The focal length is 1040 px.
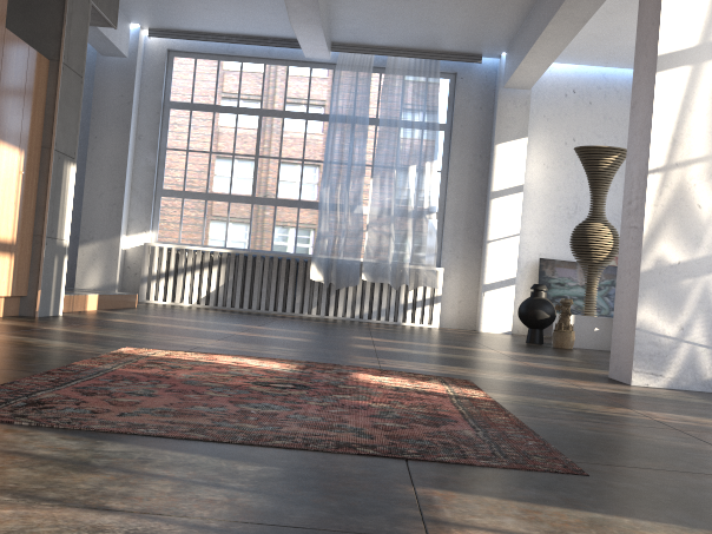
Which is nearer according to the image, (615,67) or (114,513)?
(114,513)

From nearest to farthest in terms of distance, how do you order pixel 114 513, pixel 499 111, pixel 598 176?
pixel 114 513, pixel 598 176, pixel 499 111

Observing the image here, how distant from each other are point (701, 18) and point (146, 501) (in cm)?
548

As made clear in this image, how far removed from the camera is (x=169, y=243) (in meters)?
15.3

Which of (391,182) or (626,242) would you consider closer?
(626,242)

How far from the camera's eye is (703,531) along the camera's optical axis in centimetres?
213

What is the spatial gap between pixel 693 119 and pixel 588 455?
3.85 meters

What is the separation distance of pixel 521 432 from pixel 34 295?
5.66 m

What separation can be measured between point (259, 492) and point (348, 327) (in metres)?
9.98

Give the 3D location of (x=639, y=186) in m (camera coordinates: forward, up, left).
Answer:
(6.56, 0.50, -1.77)

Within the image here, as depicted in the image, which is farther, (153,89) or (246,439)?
(153,89)

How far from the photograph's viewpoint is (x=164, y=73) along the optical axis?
15.3 meters

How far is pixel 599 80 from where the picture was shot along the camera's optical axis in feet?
50.3

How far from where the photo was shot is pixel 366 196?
50.1 ft

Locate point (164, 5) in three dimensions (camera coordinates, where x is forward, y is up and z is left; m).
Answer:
(13.73, 3.46, 2.54)

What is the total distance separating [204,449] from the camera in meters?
2.57

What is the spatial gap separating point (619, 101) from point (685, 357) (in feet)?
31.6

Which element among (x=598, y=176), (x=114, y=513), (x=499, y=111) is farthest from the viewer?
(x=499, y=111)

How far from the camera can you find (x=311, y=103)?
15321mm

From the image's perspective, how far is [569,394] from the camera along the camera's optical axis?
5.26m

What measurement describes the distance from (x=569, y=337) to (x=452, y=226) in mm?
4390

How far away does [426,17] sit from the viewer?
13269 mm

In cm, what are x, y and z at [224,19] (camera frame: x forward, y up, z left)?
(1422, 339, 180)
